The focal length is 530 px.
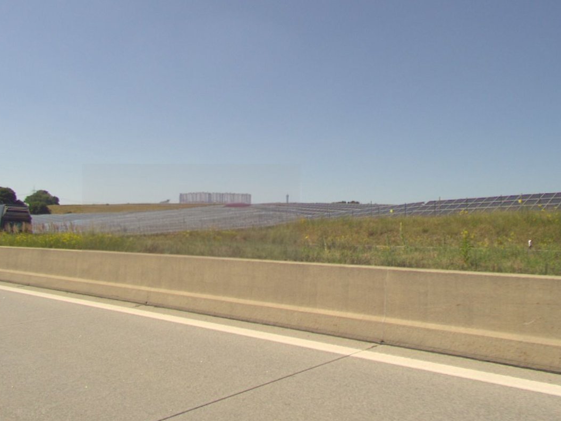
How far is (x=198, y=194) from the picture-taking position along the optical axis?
29757mm

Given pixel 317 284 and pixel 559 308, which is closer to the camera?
pixel 559 308

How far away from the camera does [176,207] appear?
102 feet

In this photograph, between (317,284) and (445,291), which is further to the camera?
(317,284)

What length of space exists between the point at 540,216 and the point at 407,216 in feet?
27.8

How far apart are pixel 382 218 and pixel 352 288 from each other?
30.3 metres

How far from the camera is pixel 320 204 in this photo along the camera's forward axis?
26474 mm

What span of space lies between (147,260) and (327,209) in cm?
1748

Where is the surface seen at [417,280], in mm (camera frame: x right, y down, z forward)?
(1623, 799, 6252)

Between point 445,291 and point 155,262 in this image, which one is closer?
point 445,291

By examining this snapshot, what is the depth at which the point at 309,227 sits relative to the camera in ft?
84.3

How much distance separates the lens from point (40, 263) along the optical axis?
41.8 feet

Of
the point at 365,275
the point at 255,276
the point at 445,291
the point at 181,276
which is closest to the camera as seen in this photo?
the point at 445,291

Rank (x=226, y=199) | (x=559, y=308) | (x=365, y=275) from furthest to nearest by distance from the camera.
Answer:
(x=226, y=199) → (x=365, y=275) → (x=559, y=308)

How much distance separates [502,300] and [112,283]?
24.6ft

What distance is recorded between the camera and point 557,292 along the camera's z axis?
5.26 metres

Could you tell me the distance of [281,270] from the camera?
7.70 meters

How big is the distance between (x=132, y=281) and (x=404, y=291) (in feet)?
19.0

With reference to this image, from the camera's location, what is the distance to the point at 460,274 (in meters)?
5.89

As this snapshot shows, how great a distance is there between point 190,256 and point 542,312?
19.8 ft

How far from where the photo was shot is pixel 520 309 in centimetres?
541

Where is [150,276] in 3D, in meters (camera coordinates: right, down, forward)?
(-2.38, 1.18, 9.72)

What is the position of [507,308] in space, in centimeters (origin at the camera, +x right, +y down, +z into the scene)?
(236, 98, 550)
